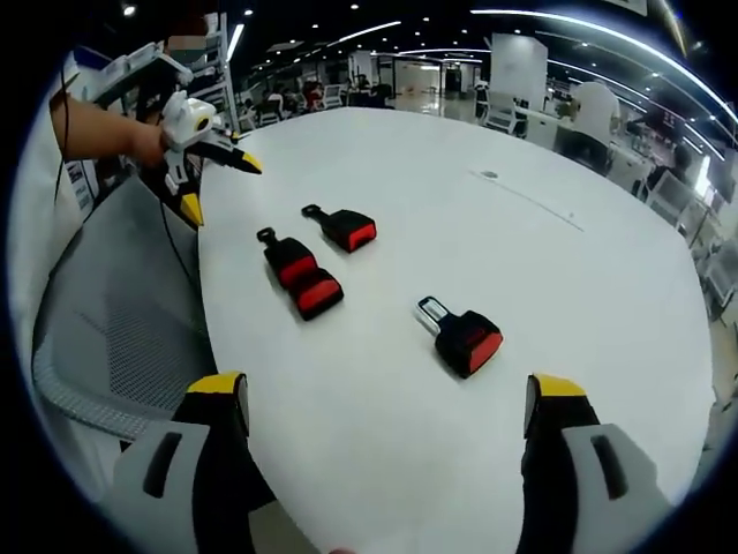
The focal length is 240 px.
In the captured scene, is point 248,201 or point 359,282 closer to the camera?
point 359,282

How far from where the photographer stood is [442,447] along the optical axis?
16.1 centimetres

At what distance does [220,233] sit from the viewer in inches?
15.84

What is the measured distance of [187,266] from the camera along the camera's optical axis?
13.51 inches

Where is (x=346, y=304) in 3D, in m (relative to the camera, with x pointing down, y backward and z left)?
(0.030, -0.278, 0.034)

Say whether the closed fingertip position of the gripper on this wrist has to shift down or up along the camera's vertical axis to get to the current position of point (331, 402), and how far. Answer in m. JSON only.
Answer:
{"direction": "down", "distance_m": 0.049}

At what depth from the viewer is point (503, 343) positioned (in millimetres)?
228

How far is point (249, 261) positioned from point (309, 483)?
0.310 metres

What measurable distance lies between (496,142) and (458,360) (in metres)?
0.926

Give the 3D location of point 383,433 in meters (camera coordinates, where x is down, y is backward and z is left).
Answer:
(0.129, -0.174, -0.006)

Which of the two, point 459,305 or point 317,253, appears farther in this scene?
point 317,253

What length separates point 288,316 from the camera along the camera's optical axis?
0.267 meters

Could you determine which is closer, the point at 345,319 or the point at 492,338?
the point at 492,338

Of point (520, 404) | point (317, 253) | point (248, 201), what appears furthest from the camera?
point (248, 201)

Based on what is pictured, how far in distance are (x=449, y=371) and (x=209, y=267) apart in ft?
1.243

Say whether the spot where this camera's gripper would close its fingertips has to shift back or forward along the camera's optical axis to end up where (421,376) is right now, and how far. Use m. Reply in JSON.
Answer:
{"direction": "forward", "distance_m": 0.085}

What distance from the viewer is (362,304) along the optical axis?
0.277 metres

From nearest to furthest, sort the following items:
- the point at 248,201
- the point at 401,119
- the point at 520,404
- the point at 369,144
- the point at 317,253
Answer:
the point at 520,404 < the point at 317,253 < the point at 248,201 < the point at 369,144 < the point at 401,119

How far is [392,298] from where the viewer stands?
281 mm

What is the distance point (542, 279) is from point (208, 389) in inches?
14.81

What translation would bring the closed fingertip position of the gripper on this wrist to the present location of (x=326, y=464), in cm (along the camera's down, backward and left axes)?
(9.0, -2.9, 4.4)

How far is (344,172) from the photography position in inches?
22.24

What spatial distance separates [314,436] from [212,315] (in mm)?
206

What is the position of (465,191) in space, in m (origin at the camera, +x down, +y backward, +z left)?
(-0.190, -0.492, -0.195)

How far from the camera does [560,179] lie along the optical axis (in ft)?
1.884

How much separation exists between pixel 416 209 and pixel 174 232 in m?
0.469

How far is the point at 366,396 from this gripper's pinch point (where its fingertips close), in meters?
0.087
